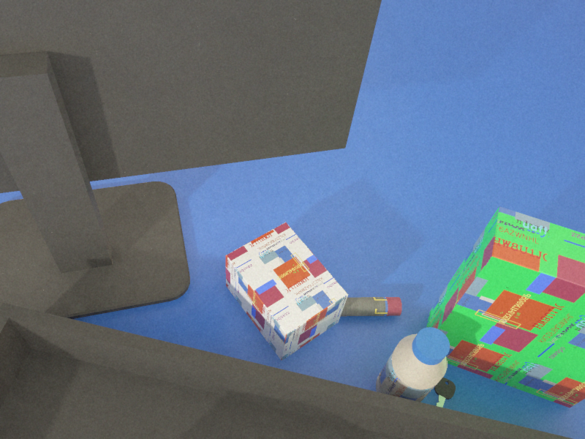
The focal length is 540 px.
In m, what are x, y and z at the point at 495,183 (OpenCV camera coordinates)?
(0.282, -0.050, 0.754)

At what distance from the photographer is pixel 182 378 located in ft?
1.75

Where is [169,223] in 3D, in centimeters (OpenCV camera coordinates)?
(-14.8, 0.5, 65.4)

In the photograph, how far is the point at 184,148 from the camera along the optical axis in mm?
531

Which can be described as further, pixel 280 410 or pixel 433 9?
pixel 433 9

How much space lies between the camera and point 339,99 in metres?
0.53

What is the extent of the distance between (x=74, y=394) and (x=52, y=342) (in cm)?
5.6

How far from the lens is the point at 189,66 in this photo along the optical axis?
456 millimetres

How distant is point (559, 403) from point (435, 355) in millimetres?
207

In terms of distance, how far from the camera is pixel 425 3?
3.286ft

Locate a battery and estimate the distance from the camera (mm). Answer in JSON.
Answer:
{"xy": [372, 306], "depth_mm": 602}

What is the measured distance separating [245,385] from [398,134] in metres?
0.45

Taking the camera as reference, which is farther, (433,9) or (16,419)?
(433,9)

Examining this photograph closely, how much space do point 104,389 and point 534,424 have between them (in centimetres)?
43.8

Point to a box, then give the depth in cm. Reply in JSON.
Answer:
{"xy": [520, 308], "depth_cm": 47.2}

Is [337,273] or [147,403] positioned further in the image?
[337,273]

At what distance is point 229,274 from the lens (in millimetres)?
588

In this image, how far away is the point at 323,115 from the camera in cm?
54.4

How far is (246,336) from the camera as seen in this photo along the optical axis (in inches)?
23.21

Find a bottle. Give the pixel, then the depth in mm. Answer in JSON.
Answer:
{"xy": [415, 365], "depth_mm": 483}
